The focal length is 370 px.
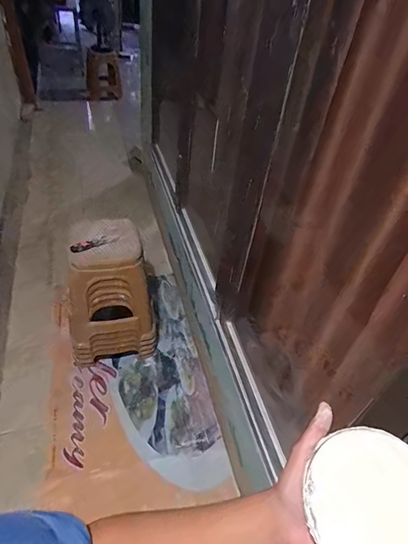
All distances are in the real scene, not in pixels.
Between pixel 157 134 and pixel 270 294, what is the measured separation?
1.323 meters

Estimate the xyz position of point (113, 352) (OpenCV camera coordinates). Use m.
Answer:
(-0.400, 0.355, 1.628)

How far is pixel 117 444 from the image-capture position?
1.436 m

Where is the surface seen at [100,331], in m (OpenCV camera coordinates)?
(-0.426, 0.244, 1.518)

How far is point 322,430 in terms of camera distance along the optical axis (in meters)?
0.409

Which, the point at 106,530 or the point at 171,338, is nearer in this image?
the point at 106,530

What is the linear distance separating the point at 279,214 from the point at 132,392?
978 mm

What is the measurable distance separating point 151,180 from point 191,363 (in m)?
1.178

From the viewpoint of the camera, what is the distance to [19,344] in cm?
164.9

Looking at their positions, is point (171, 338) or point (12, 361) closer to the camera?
point (12, 361)

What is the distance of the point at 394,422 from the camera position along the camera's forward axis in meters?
0.581

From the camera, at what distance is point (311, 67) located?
32.97 inches

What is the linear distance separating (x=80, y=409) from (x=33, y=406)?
0.184 metres

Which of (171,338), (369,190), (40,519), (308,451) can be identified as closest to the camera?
(40,519)

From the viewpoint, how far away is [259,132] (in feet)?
3.754

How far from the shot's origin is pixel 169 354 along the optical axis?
1.755 meters

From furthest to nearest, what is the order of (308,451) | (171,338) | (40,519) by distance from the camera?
(171,338)
(308,451)
(40,519)

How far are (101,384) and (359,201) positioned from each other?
125.4 centimetres

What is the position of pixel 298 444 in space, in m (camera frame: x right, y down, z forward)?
(0.107, 0.194, 0.414)

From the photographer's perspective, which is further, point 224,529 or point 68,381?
point 68,381

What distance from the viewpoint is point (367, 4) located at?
78.4 centimetres

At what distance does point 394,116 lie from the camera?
860mm

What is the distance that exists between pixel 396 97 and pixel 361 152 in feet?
0.457
